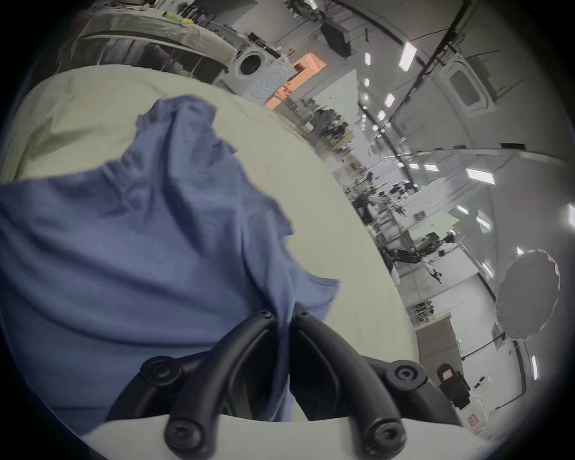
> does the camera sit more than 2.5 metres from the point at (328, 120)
yes
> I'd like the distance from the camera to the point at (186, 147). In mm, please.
The point at (186, 147) has a depth from the camera of 153 millimetres.
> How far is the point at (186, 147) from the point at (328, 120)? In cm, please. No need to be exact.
The Euclidean distance from the point at (186, 147) to the point at (328, 120) measures 689 centimetres.
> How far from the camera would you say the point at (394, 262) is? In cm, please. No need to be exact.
The distance from the camera to the point at (394, 262) is 251 centimetres.
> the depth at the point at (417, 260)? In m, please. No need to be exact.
Looking through the camera, the point at (417, 260) is about 2.28 metres away.
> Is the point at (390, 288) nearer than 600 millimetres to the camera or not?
no
